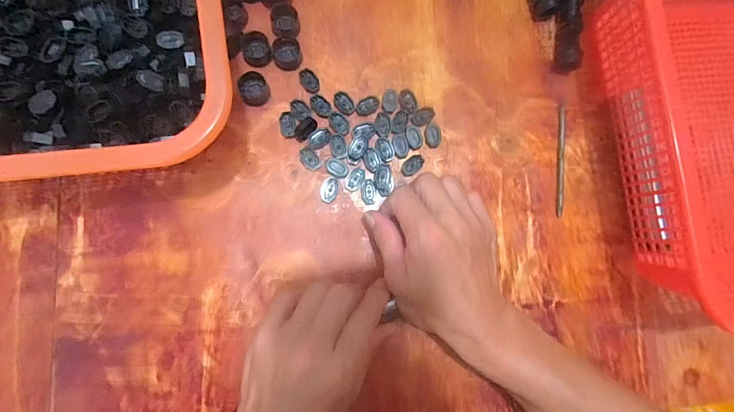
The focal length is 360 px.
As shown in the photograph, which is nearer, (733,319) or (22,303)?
(733,319)

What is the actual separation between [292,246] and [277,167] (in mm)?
71

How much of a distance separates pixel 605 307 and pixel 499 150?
18.0 cm

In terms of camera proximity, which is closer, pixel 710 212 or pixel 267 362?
pixel 267 362

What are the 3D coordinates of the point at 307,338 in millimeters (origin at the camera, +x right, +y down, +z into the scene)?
(-41, 91, 245)

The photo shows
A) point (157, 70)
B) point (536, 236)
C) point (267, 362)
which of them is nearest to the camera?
point (267, 362)

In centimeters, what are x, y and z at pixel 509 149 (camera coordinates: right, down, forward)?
(13.7, -5.5, 34.5)

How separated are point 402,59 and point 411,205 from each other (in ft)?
0.515

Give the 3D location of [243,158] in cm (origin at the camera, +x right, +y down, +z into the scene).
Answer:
(-10.9, -4.2, 31.6)

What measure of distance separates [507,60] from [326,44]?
0.179 m

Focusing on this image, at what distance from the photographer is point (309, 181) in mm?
319

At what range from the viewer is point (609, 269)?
0.344m

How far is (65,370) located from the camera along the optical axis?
0.927 ft

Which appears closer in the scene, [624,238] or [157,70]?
[157,70]

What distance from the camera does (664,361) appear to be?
1.118 ft

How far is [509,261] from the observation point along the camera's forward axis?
1.097 feet

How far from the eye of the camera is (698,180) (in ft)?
1.188

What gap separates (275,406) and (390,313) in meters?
0.105

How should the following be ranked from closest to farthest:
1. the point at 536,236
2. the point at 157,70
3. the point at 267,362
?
the point at 267,362 < the point at 157,70 < the point at 536,236

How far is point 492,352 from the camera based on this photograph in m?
0.264

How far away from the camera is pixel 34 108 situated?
0.868ft

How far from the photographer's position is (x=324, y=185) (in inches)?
12.55

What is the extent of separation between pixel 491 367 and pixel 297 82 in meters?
0.286
